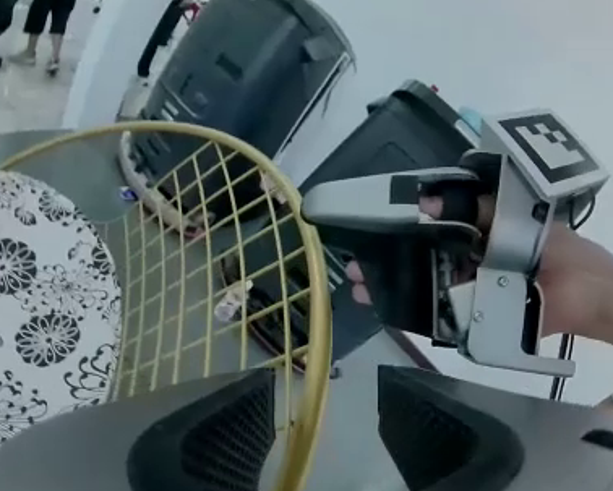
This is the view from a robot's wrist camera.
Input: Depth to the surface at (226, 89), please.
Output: 75.2 centimeters, roughly.
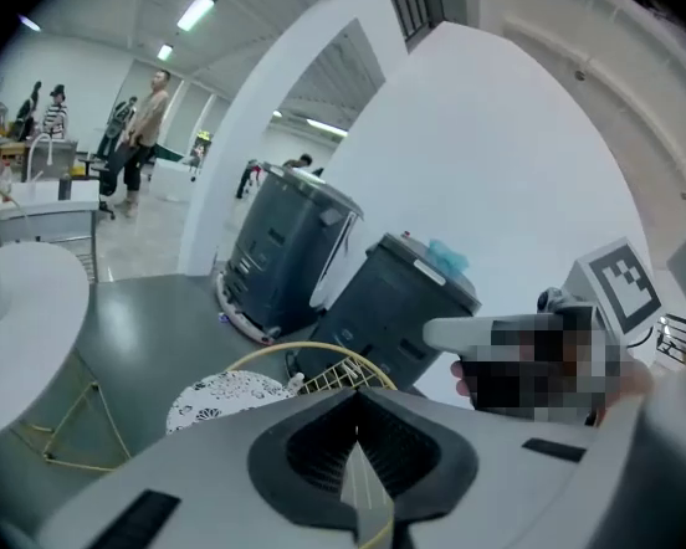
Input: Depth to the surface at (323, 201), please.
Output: 93.6 centimeters, roughly.
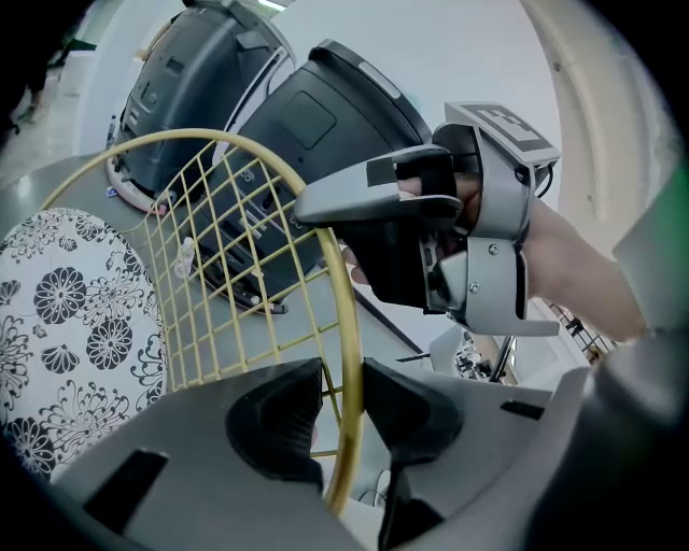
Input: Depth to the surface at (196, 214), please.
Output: 51.9 centimeters, roughly.
